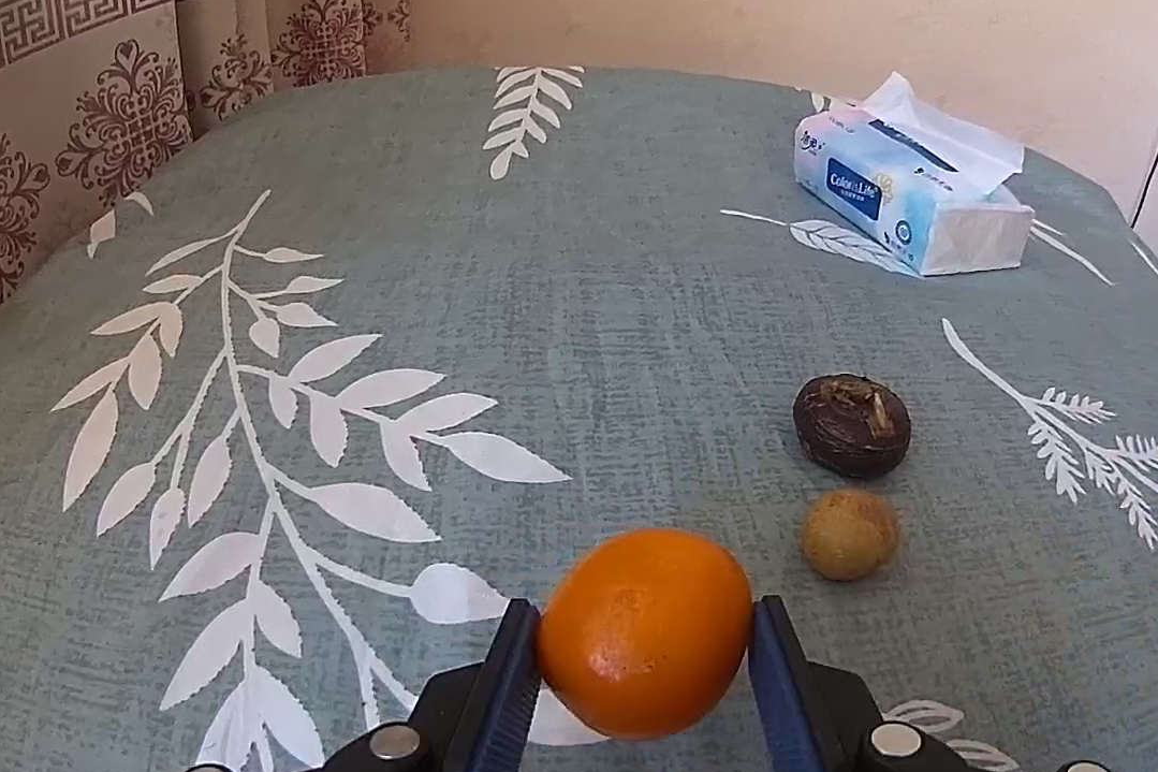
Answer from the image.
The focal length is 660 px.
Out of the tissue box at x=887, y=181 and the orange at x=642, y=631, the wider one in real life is the tissue box.
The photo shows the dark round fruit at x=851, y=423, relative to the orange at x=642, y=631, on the right.
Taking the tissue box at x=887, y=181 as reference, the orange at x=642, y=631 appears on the left side in the photo.
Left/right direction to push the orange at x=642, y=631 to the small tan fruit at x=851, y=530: right.
